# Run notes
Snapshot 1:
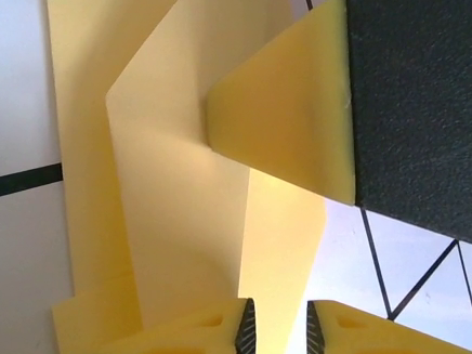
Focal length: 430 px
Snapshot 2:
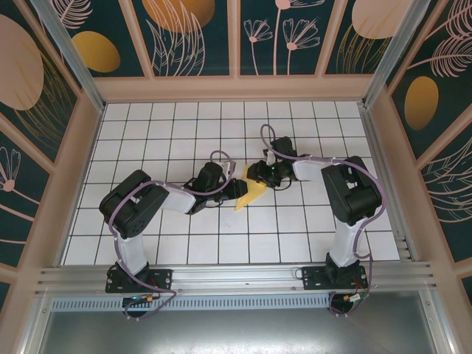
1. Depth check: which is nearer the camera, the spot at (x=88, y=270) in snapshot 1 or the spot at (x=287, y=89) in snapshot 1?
The spot at (x=287, y=89) in snapshot 1
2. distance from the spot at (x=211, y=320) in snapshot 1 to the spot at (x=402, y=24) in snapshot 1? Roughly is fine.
6 cm
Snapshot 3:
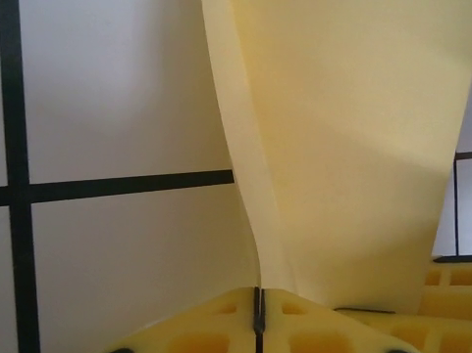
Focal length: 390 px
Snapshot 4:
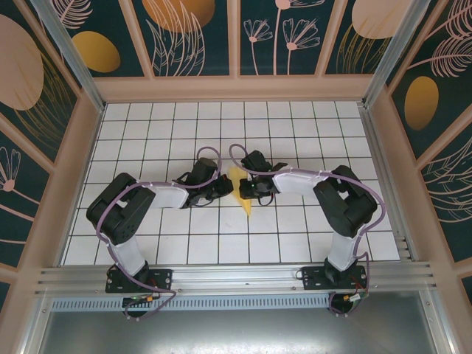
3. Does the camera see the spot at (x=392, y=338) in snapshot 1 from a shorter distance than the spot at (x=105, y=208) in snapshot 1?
Yes
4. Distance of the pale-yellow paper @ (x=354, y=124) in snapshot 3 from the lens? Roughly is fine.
11 cm
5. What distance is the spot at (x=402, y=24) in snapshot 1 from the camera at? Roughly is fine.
6 cm
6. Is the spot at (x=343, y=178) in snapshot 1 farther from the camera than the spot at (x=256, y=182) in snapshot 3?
No
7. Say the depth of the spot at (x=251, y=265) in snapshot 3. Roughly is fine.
12 cm
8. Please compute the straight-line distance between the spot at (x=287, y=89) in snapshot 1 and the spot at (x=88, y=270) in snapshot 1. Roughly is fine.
6 cm
